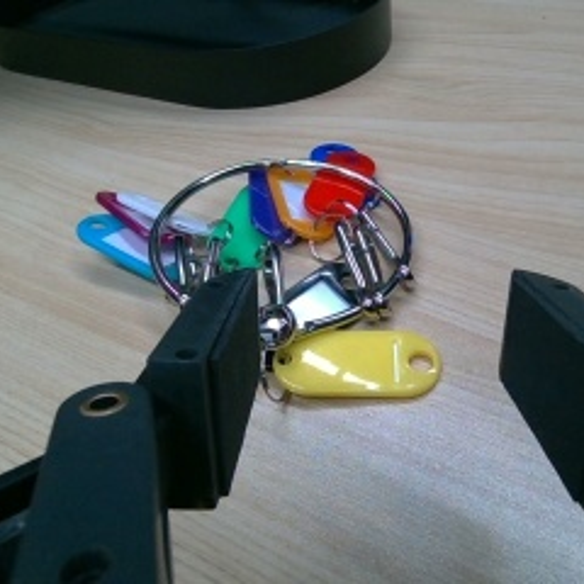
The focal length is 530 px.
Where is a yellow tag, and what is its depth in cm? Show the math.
Position in the image: (339, 363)
Edges: (276, 363), (439, 363)
Span in the image = 439 - 276 = 163 px
Actual span ≈ 4.7 cm
Depth = focal length × actual span / span in the image = 530 × 4.7 / 163 = 15.3 cm
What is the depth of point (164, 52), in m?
0.262
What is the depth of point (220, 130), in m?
0.260
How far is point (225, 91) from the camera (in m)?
0.266
